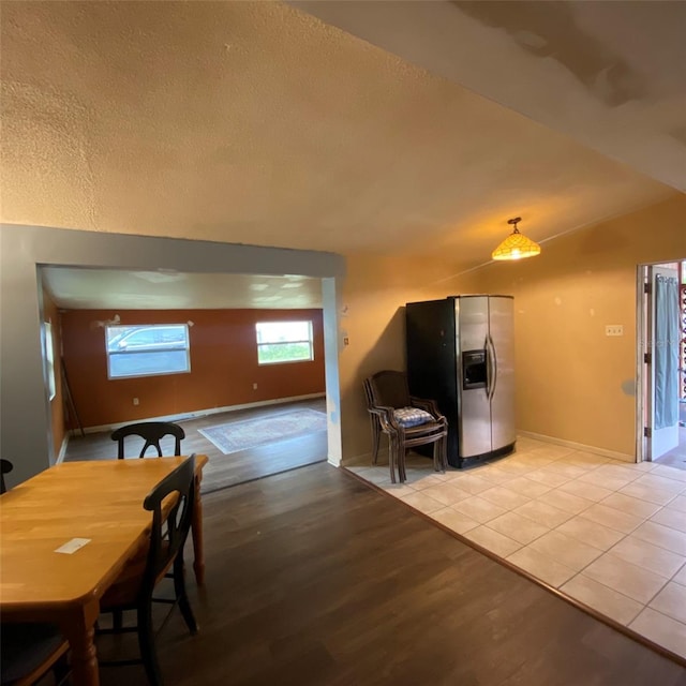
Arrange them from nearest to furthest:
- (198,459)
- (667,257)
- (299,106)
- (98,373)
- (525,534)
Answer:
(299,106)
(198,459)
(525,534)
(667,257)
(98,373)

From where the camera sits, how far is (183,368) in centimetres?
651

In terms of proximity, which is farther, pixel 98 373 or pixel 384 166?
pixel 98 373

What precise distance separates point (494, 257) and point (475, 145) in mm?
1384

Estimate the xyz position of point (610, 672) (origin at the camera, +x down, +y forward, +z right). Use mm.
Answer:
(1384, 1501, 1123)

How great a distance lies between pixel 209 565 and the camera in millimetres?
2307

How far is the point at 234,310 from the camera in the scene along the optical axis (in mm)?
6945

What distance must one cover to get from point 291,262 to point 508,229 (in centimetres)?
222

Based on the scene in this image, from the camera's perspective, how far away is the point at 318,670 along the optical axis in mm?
1570

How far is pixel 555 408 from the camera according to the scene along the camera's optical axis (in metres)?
4.22

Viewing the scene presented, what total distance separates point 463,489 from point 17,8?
12.2 feet

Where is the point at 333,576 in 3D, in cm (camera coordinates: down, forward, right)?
(141, 216, -6)

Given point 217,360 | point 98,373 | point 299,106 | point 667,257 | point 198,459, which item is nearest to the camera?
point 299,106

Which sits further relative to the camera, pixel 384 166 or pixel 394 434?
pixel 394 434

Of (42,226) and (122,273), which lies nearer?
(42,226)

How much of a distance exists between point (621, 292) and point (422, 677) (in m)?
3.78

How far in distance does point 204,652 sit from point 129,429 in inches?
49.7

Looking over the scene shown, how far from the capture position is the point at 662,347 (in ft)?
12.2

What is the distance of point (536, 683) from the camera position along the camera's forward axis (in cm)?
147

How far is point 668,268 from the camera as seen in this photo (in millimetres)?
3814

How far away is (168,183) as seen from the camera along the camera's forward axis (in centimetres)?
205

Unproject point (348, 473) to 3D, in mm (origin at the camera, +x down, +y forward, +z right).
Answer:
(1339, 3676, 61)

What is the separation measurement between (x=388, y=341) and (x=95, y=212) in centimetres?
289
